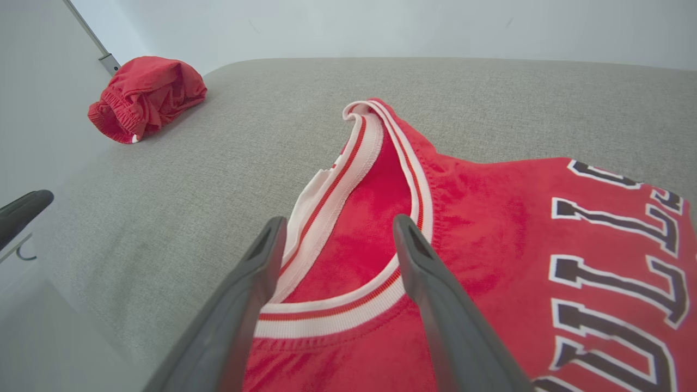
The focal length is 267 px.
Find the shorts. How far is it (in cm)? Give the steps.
Location: (147, 95)
Opposite edges: (123, 65), (164, 125)
Size in pixels = sqrt((164 - 123)^2 + (125 - 65)^2) = 73 px
True size ≈ 9.7 cm
Depth = focal length * true size / size in pixels = 267 * 9.7 / 73 = 35.5 cm
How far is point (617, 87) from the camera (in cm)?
24.3
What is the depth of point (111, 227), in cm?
29.1
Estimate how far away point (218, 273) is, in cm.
21.4
